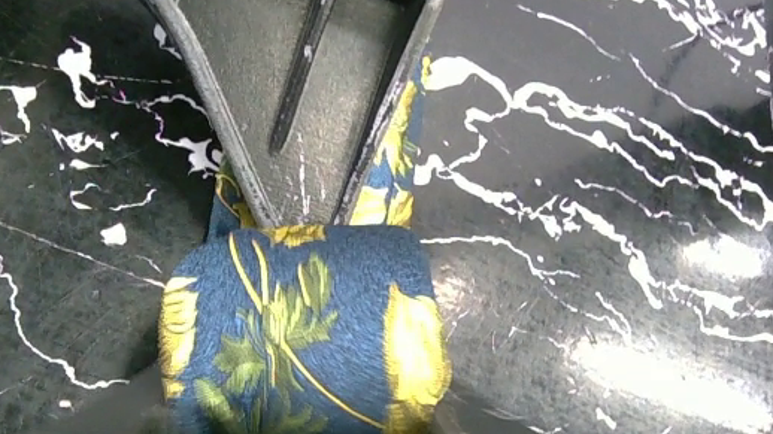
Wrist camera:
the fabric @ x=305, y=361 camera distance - 4.0in
